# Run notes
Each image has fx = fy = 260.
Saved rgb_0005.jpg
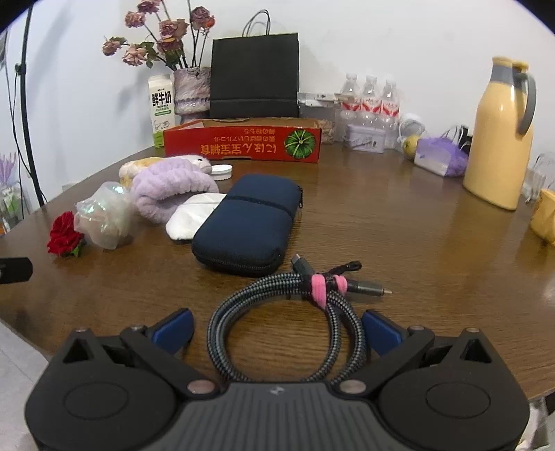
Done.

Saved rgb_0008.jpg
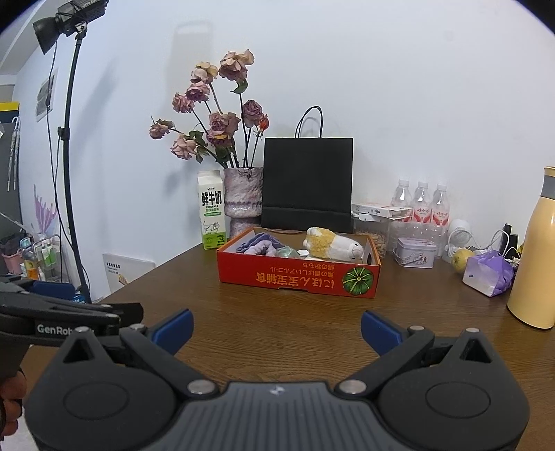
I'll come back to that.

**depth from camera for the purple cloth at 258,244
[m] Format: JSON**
{"estimate_m": 0.560}

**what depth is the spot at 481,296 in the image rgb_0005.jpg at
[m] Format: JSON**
{"estimate_m": 0.177}

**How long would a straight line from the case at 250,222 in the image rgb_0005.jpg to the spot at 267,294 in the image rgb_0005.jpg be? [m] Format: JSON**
{"estimate_m": 0.073}

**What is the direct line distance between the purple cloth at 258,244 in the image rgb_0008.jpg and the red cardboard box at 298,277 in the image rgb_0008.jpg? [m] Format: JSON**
{"estimate_m": 0.121}

